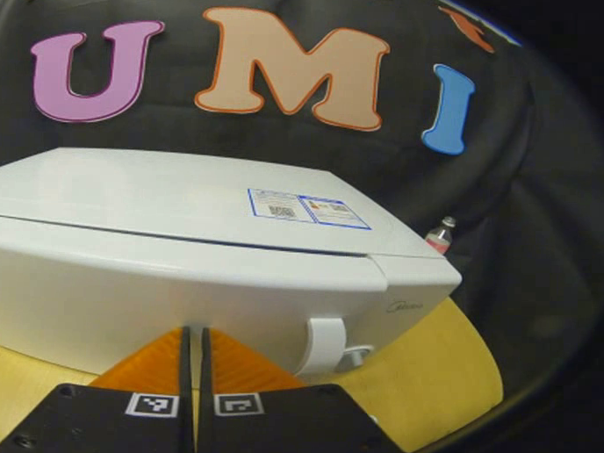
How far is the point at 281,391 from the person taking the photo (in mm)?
80

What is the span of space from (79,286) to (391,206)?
0.611 m

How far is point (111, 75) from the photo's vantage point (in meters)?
0.353

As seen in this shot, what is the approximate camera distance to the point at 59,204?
0.118 meters

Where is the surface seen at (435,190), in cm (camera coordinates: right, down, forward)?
(33.0, -9.4, 61.9)

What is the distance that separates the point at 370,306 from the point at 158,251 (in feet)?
0.384

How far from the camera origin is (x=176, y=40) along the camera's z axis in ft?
1.156

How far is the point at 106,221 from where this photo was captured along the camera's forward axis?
0.382ft

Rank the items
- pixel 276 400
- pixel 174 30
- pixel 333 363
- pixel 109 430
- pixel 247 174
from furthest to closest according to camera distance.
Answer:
1. pixel 174 30
2. pixel 247 174
3. pixel 333 363
4. pixel 276 400
5. pixel 109 430

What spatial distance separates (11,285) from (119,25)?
53.2 cm

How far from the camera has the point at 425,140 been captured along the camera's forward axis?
56.2cm

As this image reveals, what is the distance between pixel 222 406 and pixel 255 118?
486 mm

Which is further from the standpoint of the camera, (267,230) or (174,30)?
(174,30)

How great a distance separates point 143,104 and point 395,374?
2.091 ft

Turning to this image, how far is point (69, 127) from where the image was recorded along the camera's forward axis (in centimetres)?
37.6

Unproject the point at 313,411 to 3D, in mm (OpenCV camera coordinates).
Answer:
(10, 64, 71)

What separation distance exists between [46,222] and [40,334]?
4.24 inches

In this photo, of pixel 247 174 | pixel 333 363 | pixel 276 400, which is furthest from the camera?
pixel 247 174

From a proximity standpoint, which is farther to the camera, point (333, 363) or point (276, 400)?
point (333, 363)

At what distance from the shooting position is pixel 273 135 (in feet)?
1.596

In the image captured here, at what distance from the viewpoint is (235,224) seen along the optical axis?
0.153 metres

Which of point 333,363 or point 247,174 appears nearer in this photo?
point 333,363

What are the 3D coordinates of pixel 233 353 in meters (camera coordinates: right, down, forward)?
(-0.026, 0.064, 0.111)
